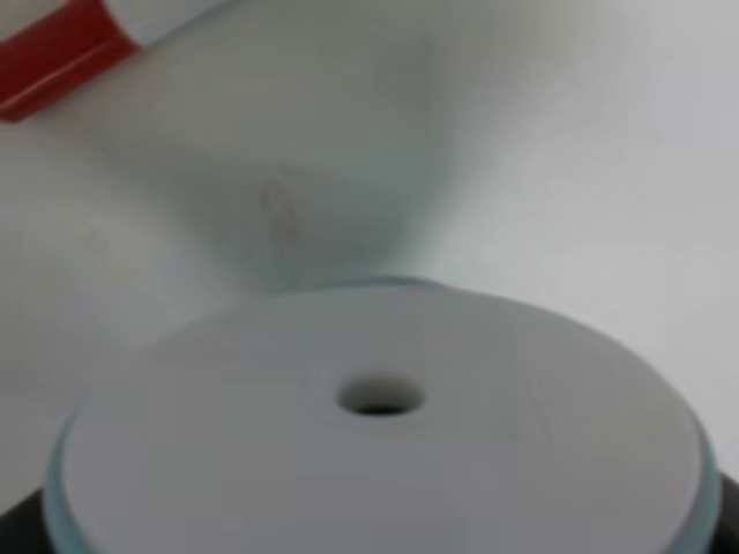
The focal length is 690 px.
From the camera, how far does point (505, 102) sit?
14.7 cm

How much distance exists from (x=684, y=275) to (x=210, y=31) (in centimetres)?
11.7

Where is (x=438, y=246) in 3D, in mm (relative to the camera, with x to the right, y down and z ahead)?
(16, -8, 158)

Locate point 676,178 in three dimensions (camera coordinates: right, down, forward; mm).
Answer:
(67, -22, 152)

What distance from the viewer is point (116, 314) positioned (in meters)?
0.169

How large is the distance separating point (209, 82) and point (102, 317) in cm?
6.3

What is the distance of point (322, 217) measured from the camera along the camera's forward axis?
0.157 m

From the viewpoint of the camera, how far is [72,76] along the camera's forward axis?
146 millimetres

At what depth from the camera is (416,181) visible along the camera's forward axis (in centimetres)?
15.3

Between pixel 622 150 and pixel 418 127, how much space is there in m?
0.044

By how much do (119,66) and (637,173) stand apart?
113mm

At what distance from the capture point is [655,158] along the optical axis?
151mm

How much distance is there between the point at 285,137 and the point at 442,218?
0.128 feet

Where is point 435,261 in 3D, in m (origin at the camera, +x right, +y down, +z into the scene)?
(0.016, -0.005, 0.160)

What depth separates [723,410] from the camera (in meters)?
0.171

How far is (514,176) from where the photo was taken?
0.152 meters

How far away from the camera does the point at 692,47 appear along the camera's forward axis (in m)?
0.143

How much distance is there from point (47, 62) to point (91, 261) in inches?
1.77
